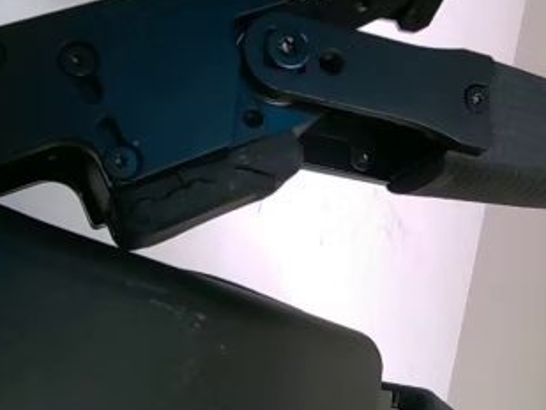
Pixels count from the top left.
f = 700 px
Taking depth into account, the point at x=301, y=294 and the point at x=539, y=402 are 445 millimetres apart.
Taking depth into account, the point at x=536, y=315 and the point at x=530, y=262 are 59 millimetres apart.
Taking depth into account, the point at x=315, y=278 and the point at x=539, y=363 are 437 millimetres apart.
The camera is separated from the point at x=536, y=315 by 736 millimetres.
